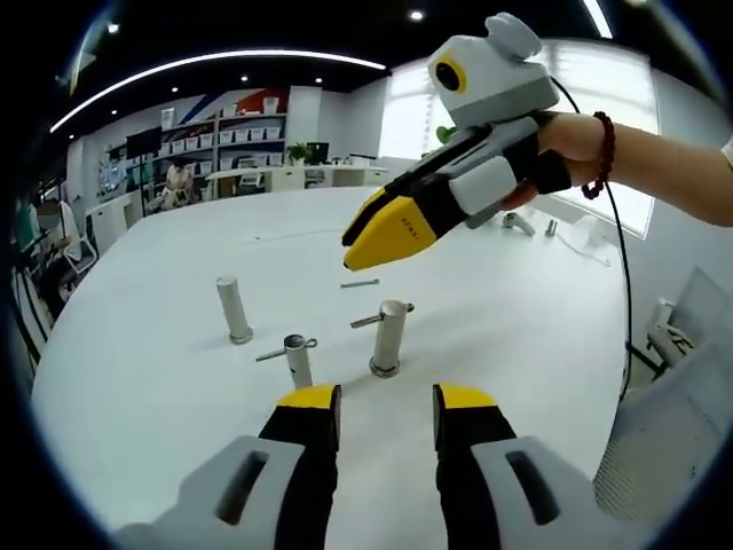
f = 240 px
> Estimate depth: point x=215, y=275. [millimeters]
Point x=215, y=275 sits 297 millimeters from the camera.
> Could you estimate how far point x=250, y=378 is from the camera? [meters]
The z-distance from the camera to point x=250, y=378 is 0.167 meters.
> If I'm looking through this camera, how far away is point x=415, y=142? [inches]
The camera sees point x=415, y=142 at a depth of 128.1 inches.
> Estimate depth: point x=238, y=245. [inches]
Point x=238, y=245 lies at roughly 15.7 inches from the camera.
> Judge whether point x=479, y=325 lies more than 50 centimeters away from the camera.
no
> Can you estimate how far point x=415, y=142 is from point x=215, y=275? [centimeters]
Measured in 3D, the distance from point x=215, y=275 to point x=415, y=142 is 369.2 centimeters.
